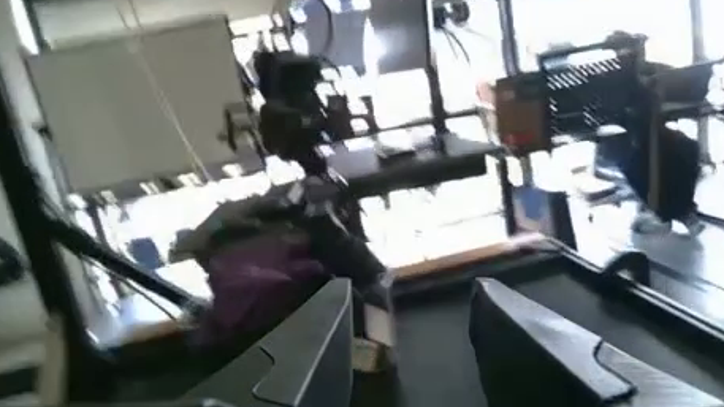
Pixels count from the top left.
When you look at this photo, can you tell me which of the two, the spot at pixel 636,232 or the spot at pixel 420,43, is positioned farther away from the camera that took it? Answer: the spot at pixel 636,232
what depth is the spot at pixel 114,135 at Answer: around 3.03 m
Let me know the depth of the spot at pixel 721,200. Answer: around 3.12 m
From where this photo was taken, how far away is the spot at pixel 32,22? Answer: around 2.89 m
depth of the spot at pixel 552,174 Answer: around 3.17 m
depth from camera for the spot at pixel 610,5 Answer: around 3.48 m
